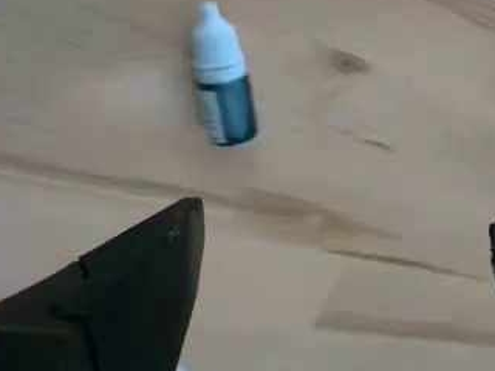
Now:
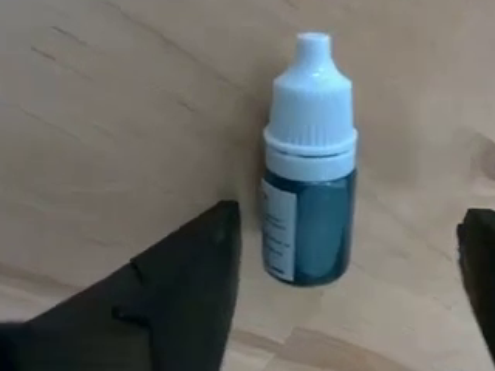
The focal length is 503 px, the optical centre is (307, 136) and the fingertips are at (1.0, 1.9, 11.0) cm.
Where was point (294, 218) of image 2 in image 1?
[217, 106]
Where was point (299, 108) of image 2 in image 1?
[205, 45]
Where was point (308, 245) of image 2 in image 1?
[230, 121]
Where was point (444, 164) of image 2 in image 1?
[307, 66]
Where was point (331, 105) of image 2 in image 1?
[224, 41]
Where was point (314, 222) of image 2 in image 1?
[229, 107]
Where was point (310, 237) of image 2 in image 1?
[229, 116]
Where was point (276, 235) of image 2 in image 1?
[209, 118]
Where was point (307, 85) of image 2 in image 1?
[208, 32]
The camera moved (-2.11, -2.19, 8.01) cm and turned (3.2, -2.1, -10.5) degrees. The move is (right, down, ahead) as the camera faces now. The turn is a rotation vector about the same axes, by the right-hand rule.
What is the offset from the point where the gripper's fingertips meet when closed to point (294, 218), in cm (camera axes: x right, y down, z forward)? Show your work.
Same point in image 1: (217, 106)
Lens distortion: small
Corrected for the turn = (217, 106) rotated by (-3.2, 2.1, 10.5) degrees = (240, 120)
Disparity in y = 120 - 218 = -98 px
Pixels from centre = 120 - 136 = -16 px
Depth = (focal length * move down - pixels from centre * move ahead) / disparity = (503 * (-2.19) - (-16) * 8.01) / (-98) = (-1101.57 - (-128.16)) / (-98) = -973.41 / (-98) = 9.9 cm
Right of the camera = (x - centre x) * depth / focal length = (294 - 307) * 9.9 / 503 = -0.3 cm
Down from the camera = (y - centre y) * depth / focal length = (218 - 136) * 9.9 / 503 = 1.6 cm
From the fingertips = (right, down, depth) - fingertips = (-0.3, 1.6, 9.9) - (1.0, 1.9, 11.0) = (-1.3, -0.3, -1.1) cm
Would closing now pinch that exact spot? yes
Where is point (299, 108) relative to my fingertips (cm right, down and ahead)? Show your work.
Same point in image 1: (205, 45)
Lens distortion: small
Corrected for the turn = (205, 45) rotated by (-3.2, 2.1, 10.5) degrees = (240, 59)
Disparity in x = 240 - 299 = -59 px
Pixels from centre = 240 - 307 = -67 px
Depth = (focal length * move right - pixels from centre * move ahead) / disparity = (503 * (-2.11) - (-67) * 8.01) / (-59) = (-1061.33 - (-536.67)) / (-59) = -524.66 / (-59) = 8.9 cm
Right of the camera = (x - centre x) * depth / focal length = (299 - 307) * 8.9 / 503 = -0.1 cm
Down from the camera = (y - centre y) * depth / focal length = (108 - 136) * 8.9 / 503 = -0.5 cm
From the fingertips = (right, down, depth) - fingertips = (-0.1, -0.5, 8.9) - (1.0, 1.9, 11.0) = (-1.1, -2.4, -2.1) cm
Would closing now pinch that exact spot? no
